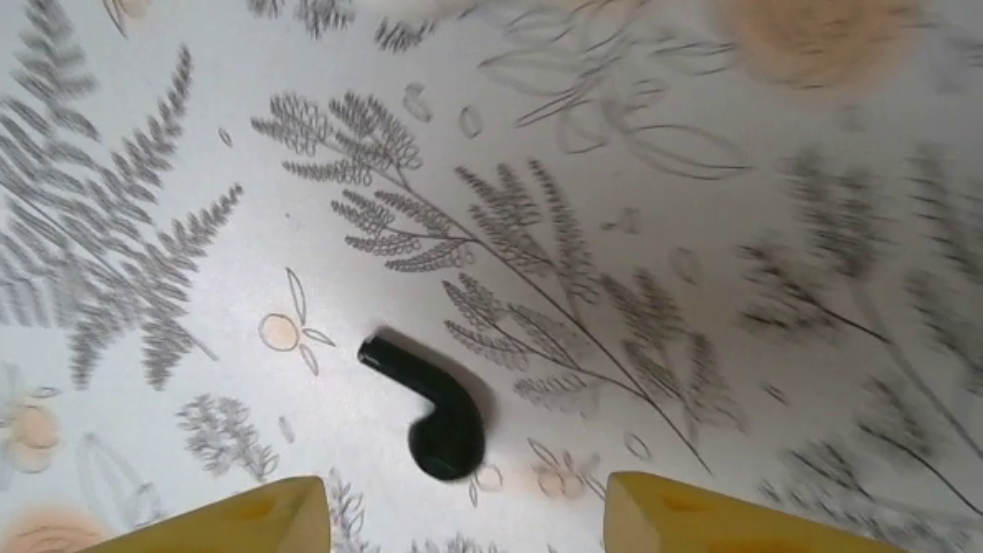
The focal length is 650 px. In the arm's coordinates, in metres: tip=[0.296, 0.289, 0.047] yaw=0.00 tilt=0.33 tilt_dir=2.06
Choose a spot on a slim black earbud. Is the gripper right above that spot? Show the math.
Slim black earbud: at (445, 439)
Going straight down, the gripper lands at: (493, 408)
Error right in the picture ≈ -0.009 m
Error up in the picture ≈ -0.007 m
Picture right, in the arm's axes = (cos(yaw), sin(yaw)) = (cos(0.00), sin(0.00)) = (1.000, 0.000)
Picture up, in the arm's axes = (-sin(yaw), cos(yaw)) = (0.000, 1.000)
Move = error right × picture right + error up × picture up = -0.009 × (1.000, 0.000) + (-0.007) × (0.000, 1.000) = (-0.009, -0.007) m
Target = tip + move = (0.296, 0.289) + (-0.009, -0.007) = (0.287, 0.282) m
Distance to move = √((-0.009)² + (-0.007)²) = 0.011 m
Lined up (within 0.02 m)? 0.011 < 0.02, so yes
